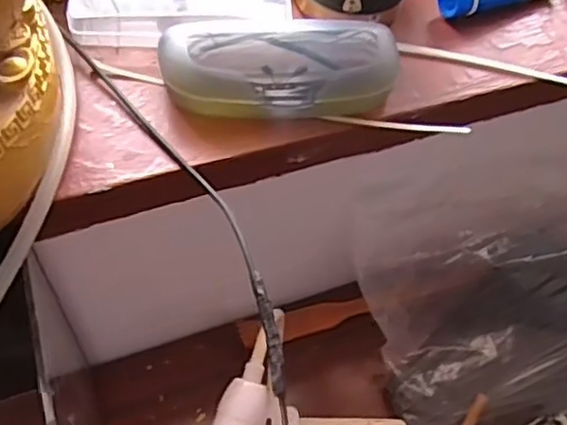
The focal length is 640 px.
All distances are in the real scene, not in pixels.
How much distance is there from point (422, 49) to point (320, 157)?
118 mm

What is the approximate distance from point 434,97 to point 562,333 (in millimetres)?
226

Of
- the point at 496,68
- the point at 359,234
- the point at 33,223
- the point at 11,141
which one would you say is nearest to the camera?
the point at 11,141

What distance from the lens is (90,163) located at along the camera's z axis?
1.219 ft

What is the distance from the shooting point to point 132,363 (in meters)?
0.512

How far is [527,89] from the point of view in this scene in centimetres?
44.1

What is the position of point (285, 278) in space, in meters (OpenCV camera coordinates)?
(0.001, 0.051, 0.485)

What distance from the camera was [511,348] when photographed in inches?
19.71

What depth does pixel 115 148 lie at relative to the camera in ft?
1.245

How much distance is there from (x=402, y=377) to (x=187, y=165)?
0.251 metres

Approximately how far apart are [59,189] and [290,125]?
14.6 centimetres

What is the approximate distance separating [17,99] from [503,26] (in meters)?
0.347

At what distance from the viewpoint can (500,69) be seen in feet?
1.453

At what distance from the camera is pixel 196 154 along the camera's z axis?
38.0 cm

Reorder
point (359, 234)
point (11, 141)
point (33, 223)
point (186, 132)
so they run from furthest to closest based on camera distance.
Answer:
point (359, 234) → point (186, 132) → point (33, 223) → point (11, 141)

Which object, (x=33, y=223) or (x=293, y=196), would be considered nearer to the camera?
(x=33, y=223)

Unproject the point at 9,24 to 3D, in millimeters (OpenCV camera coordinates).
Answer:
(-125, -86, 290)

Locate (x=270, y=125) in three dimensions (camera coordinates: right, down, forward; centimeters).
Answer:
(-0.9, -5.6, 40.8)

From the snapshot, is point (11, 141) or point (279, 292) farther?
point (279, 292)

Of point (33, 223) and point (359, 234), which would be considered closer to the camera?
point (33, 223)

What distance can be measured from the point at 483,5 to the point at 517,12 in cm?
3.9

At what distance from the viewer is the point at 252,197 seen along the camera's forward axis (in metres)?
0.472

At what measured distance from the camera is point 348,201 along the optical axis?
0.486 meters
